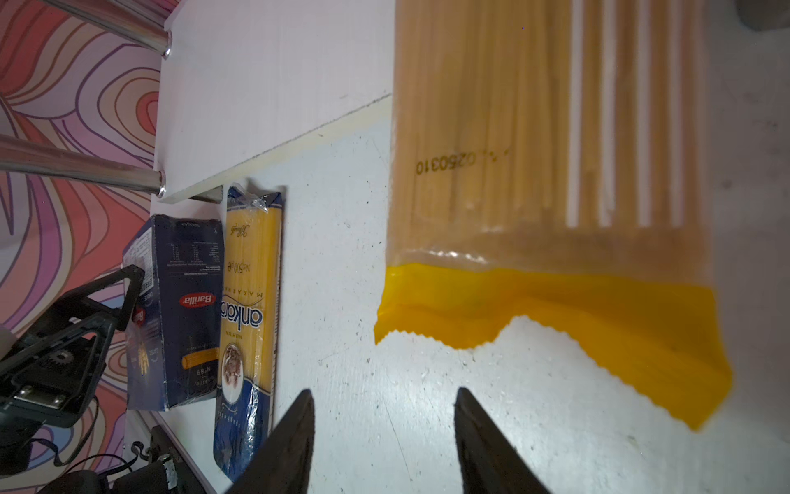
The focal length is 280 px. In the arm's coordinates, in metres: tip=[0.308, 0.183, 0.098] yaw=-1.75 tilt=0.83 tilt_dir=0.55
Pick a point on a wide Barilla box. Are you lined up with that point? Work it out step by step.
Wide Barilla box: at (177, 249)
Going straight down, the gripper lands at: (470, 353)
Error right in the picture ≈ -0.321 m
Error up in the picture ≈ 0.073 m
Picture right, in the arm's axes = (cos(yaw), sin(yaw)) = (cos(-1.75), sin(-1.75)) = (-0.178, -0.984)
Picture up, in the arm's axes = (-sin(yaw), cos(yaw)) = (0.984, -0.178)
Move = error right × picture right + error up × picture up = -0.321 × (-0.178, -0.984) + 0.073 × (0.984, -0.178) = (0.129, 0.303) m
New position = tip + move = (0.308, 0.183) + (0.129, 0.303) = (0.437, 0.486) m
Length of the move = √(0.129² + 0.303²) = 0.329 m
Lined up (within 0.02 m)? 0.329 ≥ 0.02, so no
